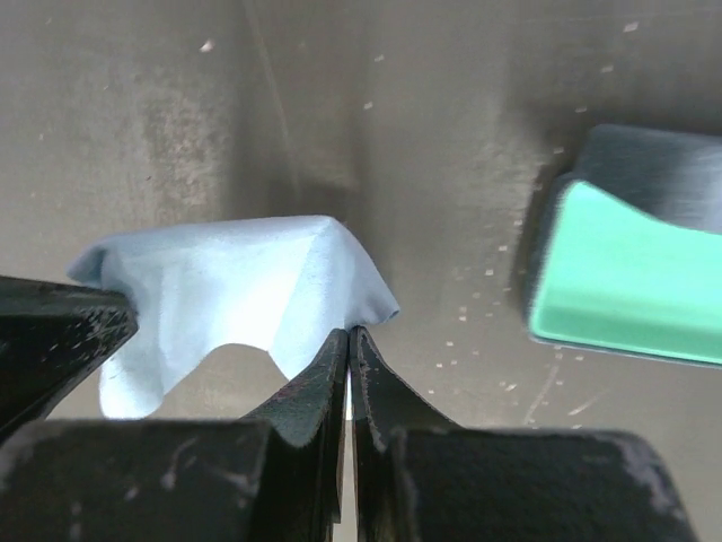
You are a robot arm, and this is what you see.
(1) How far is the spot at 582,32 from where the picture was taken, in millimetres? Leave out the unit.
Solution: 148
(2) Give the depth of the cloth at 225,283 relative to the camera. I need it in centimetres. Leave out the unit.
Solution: 14.6
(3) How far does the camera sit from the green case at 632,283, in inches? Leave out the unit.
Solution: 7.0
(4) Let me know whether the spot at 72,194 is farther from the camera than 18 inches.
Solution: no
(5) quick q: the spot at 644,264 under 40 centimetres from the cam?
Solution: yes
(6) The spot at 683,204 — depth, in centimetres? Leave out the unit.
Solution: 9.0
